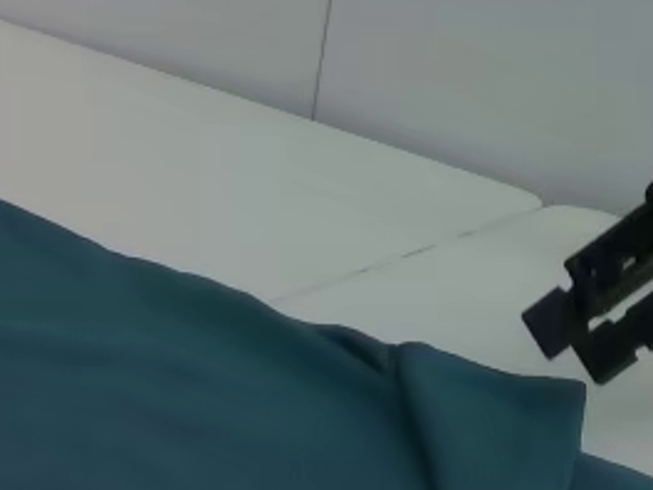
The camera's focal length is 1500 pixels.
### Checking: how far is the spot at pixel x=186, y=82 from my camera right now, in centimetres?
It's roughly 108.6 centimetres from the lens.

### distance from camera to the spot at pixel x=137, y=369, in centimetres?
59.2 centimetres or so.

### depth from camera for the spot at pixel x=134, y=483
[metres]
0.506 metres or so.

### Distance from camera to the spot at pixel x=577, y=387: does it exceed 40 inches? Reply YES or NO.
NO

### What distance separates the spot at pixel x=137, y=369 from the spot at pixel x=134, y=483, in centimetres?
approx 9.2 centimetres

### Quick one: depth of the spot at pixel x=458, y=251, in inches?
The camera is 31.6 inches from the spot at pixel x=458, y=251.

